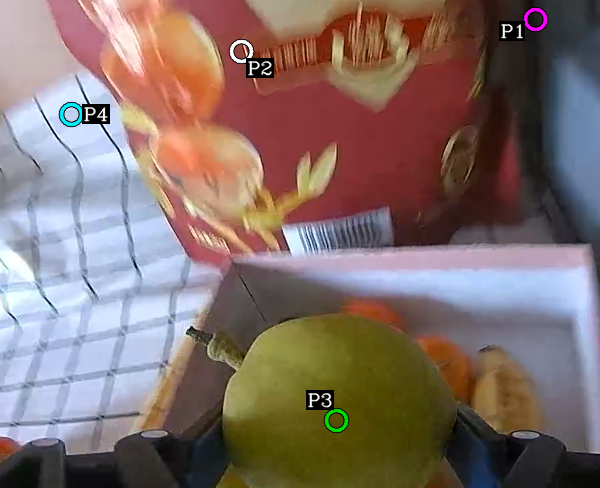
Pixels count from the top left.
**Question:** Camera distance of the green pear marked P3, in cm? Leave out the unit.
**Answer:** 9.5

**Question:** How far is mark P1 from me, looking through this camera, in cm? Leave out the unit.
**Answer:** 23.7

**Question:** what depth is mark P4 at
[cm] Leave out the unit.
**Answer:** 38.8

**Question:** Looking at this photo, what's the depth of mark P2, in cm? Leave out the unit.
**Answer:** 24.0

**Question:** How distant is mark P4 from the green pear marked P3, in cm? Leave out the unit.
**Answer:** 38.6

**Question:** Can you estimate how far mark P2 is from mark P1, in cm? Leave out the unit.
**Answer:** 16.1

